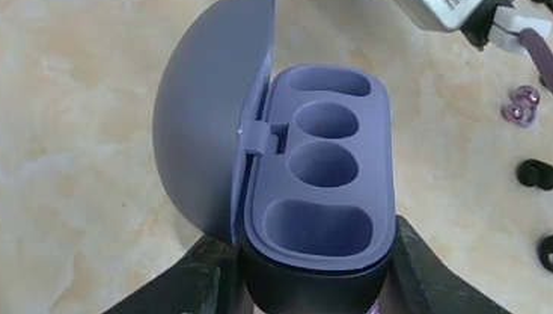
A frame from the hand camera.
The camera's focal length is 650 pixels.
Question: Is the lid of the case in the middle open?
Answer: Yes, it's open.

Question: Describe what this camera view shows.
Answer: A bluish-purple case with a rounded lid and several hollows inside sits in the centre, with dark gripper parts at the bottom of the view. Around it is a cream, marble-patterned surface, with a few small purple and black items along the right side. Part of a white and black object with a purple piece shows at the top right.

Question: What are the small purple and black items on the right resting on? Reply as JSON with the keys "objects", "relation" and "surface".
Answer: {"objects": "small purple and black items", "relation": "on", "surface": "cream marbled surface"}

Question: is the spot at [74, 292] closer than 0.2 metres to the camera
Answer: No.

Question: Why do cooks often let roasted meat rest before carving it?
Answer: Resting helps the meat hold on to its juices, so less runs out when it is cut.

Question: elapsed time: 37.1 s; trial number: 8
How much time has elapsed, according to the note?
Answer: 37.1 s

